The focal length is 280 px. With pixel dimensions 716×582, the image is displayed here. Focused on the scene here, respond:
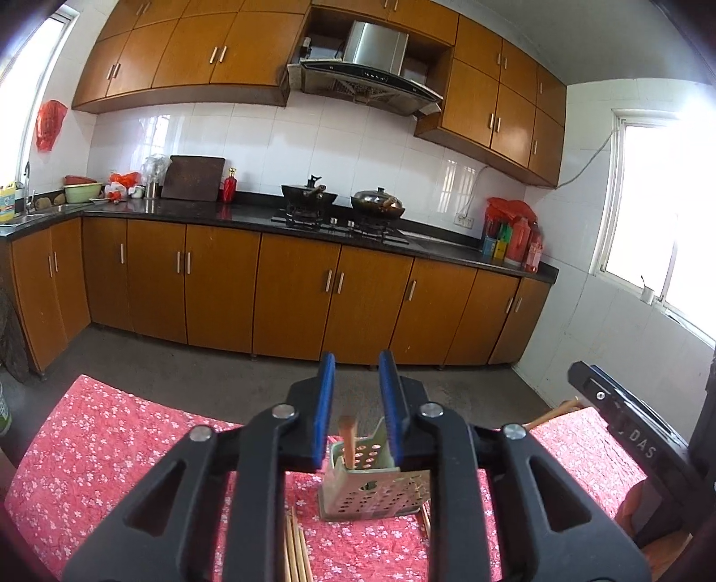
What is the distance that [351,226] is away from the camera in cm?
144.6

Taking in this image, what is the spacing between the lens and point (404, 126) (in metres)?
1.643

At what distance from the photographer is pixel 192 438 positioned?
0.215 ft

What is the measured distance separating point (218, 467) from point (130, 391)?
1.408 m

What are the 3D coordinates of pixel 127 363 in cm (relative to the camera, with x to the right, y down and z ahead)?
(-123.1, 37.9, 105.6)

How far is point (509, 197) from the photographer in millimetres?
1981

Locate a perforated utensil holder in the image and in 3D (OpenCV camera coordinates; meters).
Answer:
(371, 485), at (0.013, 0.182, 0.214)

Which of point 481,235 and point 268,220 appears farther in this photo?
point 481,235

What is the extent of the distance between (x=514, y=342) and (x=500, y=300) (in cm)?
45.0

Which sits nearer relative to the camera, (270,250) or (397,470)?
(397,470)

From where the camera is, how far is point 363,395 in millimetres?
1401

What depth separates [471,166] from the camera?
1.835m

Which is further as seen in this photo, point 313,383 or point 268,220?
point 268,220

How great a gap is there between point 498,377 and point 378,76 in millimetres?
2114

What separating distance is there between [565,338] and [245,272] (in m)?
2.054

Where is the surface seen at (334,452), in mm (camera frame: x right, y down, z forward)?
(-23, 160, 242)

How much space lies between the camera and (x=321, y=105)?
4.913 ft

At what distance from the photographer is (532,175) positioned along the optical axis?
1620 mm
